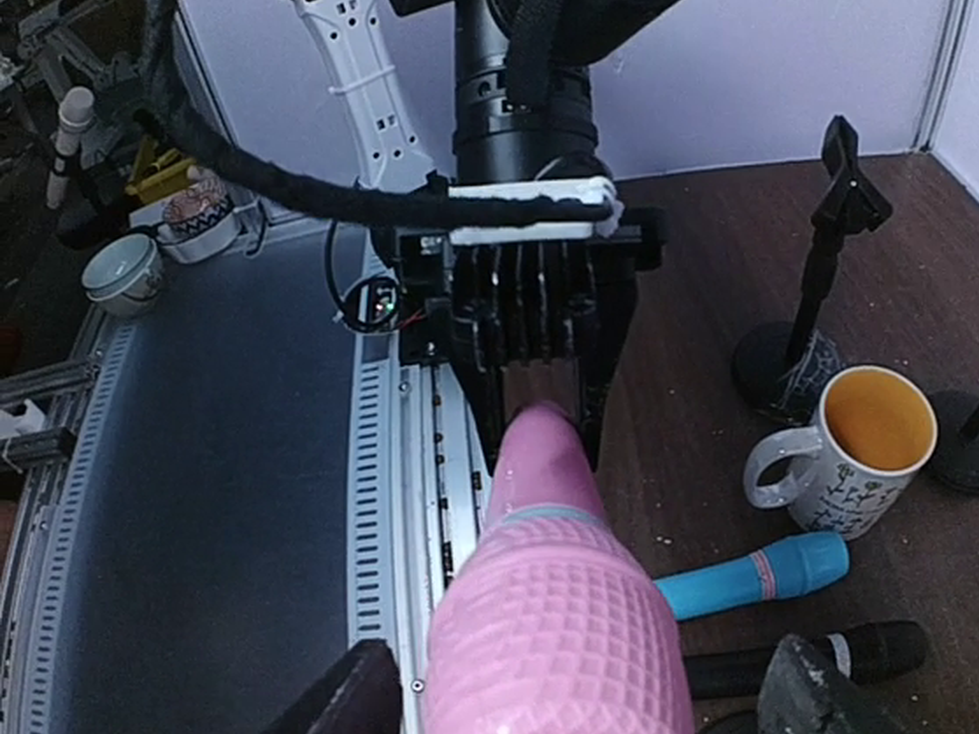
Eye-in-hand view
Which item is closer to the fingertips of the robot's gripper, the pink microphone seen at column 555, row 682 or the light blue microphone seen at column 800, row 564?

the pink microphone

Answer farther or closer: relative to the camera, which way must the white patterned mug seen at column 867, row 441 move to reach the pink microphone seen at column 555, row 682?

closer

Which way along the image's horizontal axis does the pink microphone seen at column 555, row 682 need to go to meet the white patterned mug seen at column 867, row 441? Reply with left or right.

right

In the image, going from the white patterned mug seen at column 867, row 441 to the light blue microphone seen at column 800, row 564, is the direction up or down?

down

